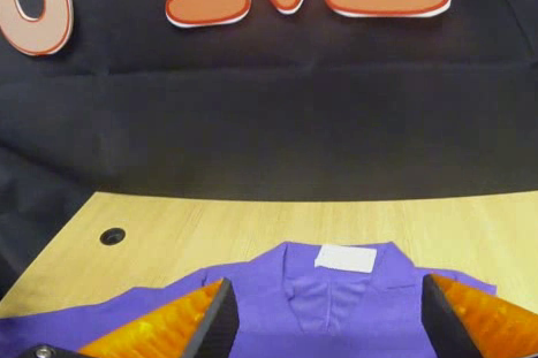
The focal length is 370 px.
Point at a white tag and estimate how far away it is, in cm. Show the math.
Position in the image: (351, 259)
Edges: (317, 256), (375, 260)
Size in pixels = √((375 − 317)² + (260 − 256)²) = 58 px
Real size ≈ 8.5 cm
Distance = focal length × real size / size in pixels = 370 × 8.5 / 58 = 54.2 cm
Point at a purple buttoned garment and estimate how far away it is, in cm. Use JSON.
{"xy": [320, 313], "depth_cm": 42.6}
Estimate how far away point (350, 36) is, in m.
0.449
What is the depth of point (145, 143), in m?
0.600
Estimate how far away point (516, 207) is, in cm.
60.2
